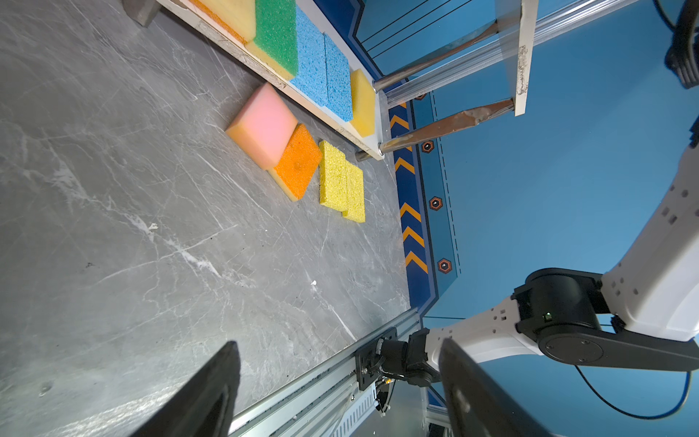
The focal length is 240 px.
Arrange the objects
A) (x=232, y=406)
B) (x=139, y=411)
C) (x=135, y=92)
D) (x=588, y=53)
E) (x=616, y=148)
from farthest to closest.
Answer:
(x=588, y=53)
(x=616, y=148)
(x=135, y=92)
(x=139, y=411)
(x=232, y=406)

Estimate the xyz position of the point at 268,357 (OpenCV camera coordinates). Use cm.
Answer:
(-9.5, 17.7, 32.4)

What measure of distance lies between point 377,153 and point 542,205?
0.499 meters

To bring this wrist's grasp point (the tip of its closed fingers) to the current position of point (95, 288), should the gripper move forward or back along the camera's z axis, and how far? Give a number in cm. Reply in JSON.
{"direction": "forward", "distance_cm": 10.7}

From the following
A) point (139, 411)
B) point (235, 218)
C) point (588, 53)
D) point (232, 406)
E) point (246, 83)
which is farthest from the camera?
point (588, 53)

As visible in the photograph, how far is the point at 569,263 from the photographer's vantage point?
2.089 ft

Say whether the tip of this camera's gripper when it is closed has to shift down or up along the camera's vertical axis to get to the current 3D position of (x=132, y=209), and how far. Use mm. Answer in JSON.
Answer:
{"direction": "up", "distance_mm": 55}

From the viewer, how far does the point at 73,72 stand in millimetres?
209

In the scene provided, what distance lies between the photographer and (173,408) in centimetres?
6.4

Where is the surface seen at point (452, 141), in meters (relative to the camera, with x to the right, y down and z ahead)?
(0.380, -0.232, 0.830)

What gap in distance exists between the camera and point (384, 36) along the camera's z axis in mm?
716

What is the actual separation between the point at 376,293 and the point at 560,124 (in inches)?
26.26

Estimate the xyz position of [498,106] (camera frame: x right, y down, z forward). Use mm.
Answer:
(296, -188, 456)

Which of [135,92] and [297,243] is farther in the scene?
[297,243]

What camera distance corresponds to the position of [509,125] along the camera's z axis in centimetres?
74.2

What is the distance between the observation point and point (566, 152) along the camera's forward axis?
66.2 cm

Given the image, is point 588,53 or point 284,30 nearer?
point 284,30

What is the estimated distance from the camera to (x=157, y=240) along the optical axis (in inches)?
9.49

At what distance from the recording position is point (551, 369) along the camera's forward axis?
636 millimetres

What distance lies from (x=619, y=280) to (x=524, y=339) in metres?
0.120

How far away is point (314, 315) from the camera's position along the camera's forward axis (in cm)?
40.8

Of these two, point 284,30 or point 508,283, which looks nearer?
point 284,30

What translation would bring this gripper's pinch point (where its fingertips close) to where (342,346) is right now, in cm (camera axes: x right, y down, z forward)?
(0.5, 18.3, 36.8)

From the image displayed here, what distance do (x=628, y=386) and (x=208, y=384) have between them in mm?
911

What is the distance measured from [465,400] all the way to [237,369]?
0.262ft

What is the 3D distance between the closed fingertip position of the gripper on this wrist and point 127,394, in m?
0.231

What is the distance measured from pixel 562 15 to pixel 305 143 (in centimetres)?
80.9
